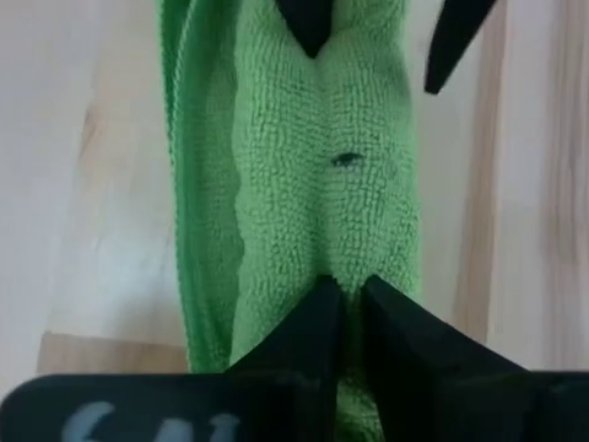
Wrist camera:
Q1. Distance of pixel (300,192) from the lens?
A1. About 4.0 inches

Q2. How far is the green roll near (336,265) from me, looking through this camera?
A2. About 3.9 inches

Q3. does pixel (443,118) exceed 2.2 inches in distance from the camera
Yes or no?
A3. Yes

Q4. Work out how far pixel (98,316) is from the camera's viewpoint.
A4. About 4.8 inches

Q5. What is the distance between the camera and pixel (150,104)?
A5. About 5.1 inches

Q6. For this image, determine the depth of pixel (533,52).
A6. About 5.4 inches

